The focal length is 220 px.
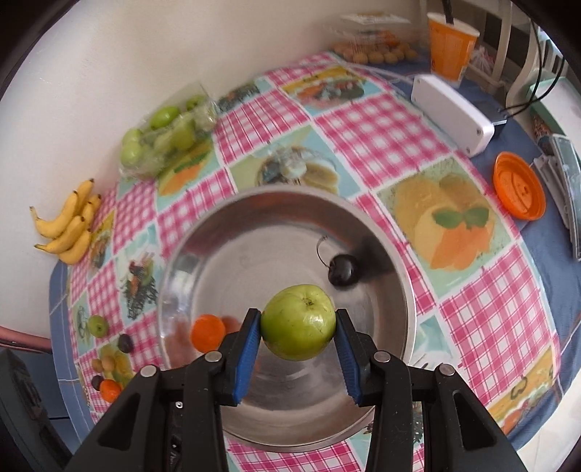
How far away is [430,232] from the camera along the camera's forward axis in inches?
7.04

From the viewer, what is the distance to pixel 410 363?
0.16 meters

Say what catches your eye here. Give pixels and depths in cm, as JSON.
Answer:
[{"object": "brown stem pit", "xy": [299, 322], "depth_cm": 9.8}, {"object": "curled stem", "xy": [318, 250], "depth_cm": 20.1}]

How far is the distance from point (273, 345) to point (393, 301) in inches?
3.89

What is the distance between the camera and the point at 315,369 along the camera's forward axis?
0.18 m

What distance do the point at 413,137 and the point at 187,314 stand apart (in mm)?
321

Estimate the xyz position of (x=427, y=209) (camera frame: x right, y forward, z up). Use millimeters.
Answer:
(128, 185, 45)

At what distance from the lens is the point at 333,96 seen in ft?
0.81

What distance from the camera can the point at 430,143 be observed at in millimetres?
199

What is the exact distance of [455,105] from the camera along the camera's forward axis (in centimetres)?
15.5

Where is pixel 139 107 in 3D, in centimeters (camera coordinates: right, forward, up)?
(-28.8, 27.0, 27.7)

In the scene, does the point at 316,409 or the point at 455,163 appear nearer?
the point at 316,409

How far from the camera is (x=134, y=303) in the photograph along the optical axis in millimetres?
251

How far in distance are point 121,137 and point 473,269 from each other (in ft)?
1.92

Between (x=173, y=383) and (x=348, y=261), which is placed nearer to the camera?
(x=173, y=383)

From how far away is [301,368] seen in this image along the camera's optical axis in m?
0.18

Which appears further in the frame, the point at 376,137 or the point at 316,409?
the point at 376,137

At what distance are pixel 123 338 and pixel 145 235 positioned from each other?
0.15 meters
